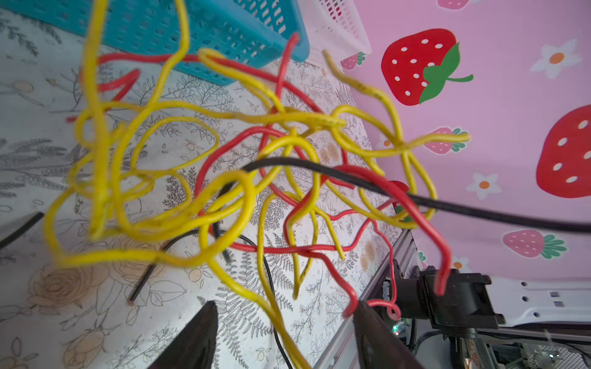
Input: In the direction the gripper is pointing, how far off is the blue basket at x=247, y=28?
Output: 12.3 cm.
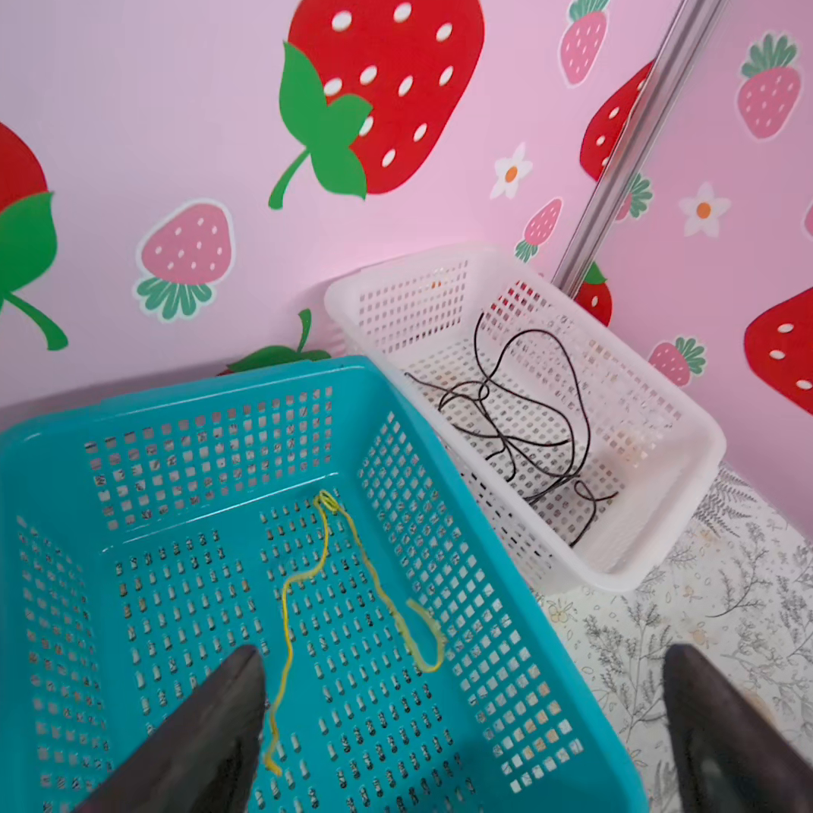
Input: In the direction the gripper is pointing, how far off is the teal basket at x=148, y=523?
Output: 23.2 cm.
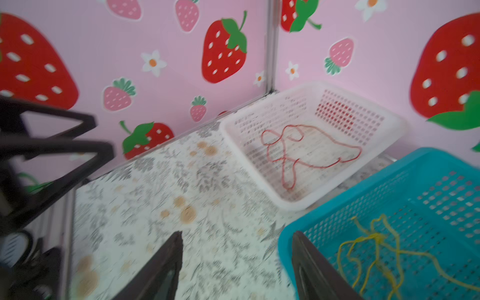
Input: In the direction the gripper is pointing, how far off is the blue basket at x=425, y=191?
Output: 18.6 cm.
